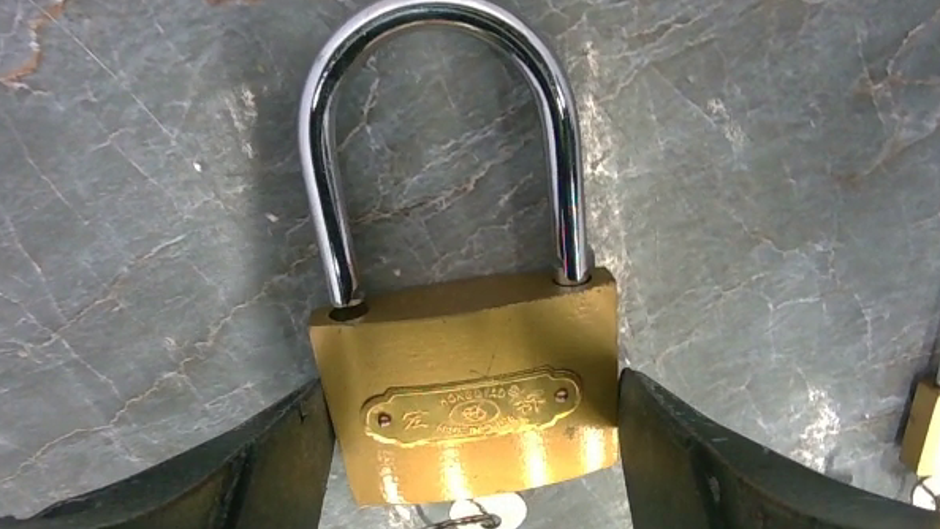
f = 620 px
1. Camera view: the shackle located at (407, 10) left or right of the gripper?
I'm going with left.
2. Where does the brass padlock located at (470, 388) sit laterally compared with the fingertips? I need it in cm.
Close to 0.1 centimeters to the left.
